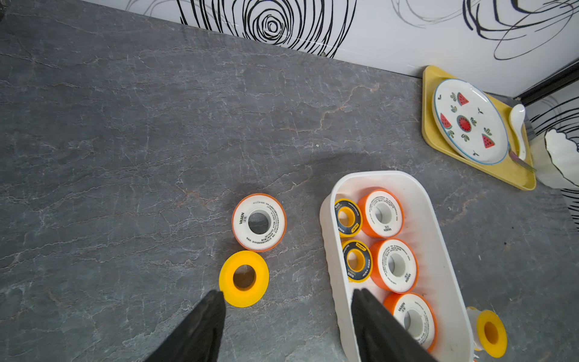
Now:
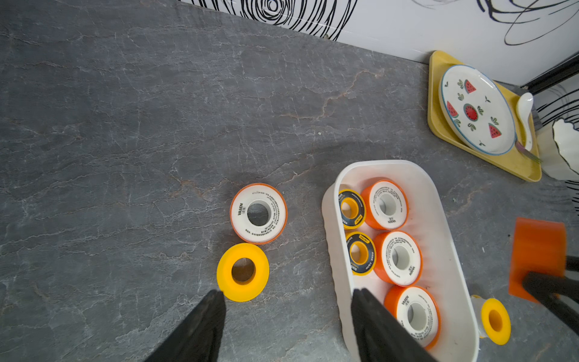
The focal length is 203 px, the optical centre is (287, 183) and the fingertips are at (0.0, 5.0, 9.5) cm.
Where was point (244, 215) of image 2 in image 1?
[245, 224]
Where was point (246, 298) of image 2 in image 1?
[246, 304]
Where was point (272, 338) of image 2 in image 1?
[271, 344]
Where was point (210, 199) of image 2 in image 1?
[213, 209]
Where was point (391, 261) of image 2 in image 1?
[388, 269]
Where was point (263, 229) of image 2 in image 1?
[263, 237]
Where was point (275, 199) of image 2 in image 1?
[275, 208]
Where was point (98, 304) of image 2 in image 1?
[106, 309]
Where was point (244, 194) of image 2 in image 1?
[245, 204]
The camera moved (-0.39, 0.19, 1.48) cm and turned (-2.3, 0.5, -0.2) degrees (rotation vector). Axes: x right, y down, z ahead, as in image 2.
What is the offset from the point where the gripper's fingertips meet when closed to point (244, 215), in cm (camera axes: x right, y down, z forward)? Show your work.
Same point in image 1: (245, 224)
Lens distortion: small
Without the rotation = (245, 224) rotated by (2.3, -0.5, 0.2) degrees = (243, 216)
Shift in x = 243 - 244 = -1 px, too small to triangulate
Estimated depth ≈ 24.6 cm
Right of the camera ≈ -5.2 cm
Down from the camera ≈ 3.7 cm
Offset = (right, down, depth) - fingertips = (-5.2, 3.7, 24.6) - (0.0, 5.0, 9.5) = (-5.2, -1.3, 15.1) cm
Would the fingertips close on that exact spot? no
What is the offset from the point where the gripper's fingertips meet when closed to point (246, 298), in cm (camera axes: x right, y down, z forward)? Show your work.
Same point in image 1: (246, 304)
Lens distortion: small
Without the rotation = (246, 304) rotated by (2.3, -0.5, 0.2) degrees = (245, 293)
Shift in y = 293 - 298 = -5 px, too small to triangulate
Estimated depth ≈ 22.1 cm
Right of the camera ≈ -4.5 cm
Down from the camera ≈ 11.8 cm
Offset = (right, down, depth) - fingertips = (-4.5, 11.8, 22.1) - (0.0, 5.0, 9.5) = (-4.5, 6.8, 12.6) cm
Would the fingertips close on that exact spot? no
